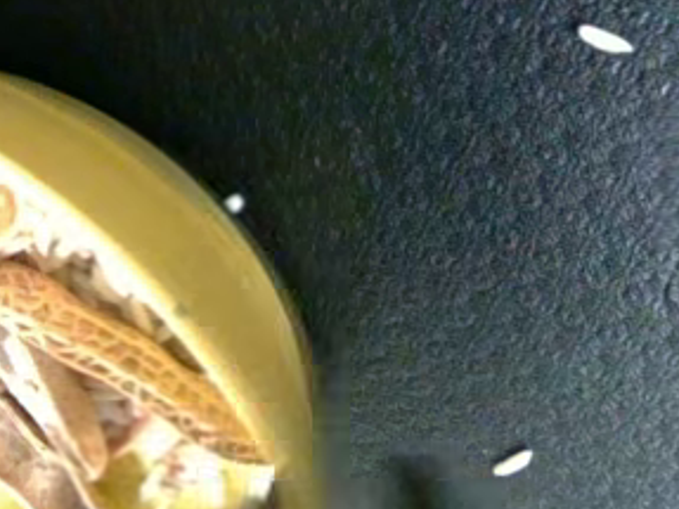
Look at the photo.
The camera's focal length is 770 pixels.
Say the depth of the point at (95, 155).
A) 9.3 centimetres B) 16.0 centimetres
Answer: A) 9.3 centimetres
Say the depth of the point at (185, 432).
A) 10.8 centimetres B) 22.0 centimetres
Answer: A) 10.8 centimetres
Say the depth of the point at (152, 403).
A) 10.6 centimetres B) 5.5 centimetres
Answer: A) 10.6 centimetres
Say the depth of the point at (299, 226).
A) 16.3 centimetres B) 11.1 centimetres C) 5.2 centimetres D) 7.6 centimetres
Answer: B) 11.1 centimetres
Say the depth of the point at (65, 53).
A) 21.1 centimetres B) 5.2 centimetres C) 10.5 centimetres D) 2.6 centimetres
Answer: C) 10.5 centimetres
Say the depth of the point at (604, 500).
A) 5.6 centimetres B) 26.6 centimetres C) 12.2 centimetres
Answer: C) 12.2 centimetres
